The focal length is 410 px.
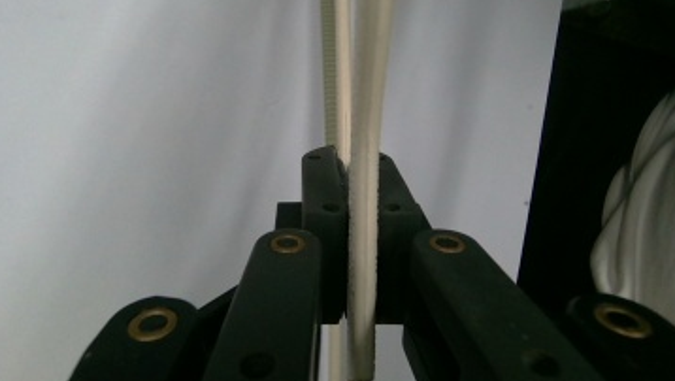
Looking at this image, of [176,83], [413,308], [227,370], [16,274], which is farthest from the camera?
[176,83]

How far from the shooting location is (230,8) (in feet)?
0.613

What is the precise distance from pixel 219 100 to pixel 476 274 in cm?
13.7

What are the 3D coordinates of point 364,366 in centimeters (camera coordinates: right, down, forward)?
(0.5, 3.4, 7.9)

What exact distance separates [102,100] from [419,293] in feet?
0.502

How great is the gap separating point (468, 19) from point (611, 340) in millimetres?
186

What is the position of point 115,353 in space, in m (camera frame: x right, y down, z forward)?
(-0.029, 0.022, 0.053)

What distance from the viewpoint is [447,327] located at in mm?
64

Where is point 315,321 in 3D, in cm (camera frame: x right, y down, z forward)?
(-0.3, 1.9, 6.1)

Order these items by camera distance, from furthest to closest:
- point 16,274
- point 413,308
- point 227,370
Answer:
1. point 16,274
2. point 413,308
3. point 227,370

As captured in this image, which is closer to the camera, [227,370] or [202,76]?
[227,370]

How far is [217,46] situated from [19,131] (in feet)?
0.286

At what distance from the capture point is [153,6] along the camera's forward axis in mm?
180

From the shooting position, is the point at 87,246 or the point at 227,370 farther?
the point at 87,246

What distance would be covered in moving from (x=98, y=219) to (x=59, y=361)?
1.98 inches

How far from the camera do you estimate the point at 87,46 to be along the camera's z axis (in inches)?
6.69

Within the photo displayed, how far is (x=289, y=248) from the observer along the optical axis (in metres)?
0.076

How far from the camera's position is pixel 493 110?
0.639 ft

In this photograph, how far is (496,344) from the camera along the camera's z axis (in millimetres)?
55

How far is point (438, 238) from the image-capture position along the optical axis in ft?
0.263

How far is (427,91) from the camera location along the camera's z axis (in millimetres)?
192

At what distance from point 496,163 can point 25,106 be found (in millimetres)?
201

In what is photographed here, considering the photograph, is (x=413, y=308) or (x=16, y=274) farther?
(x=16, y=274)
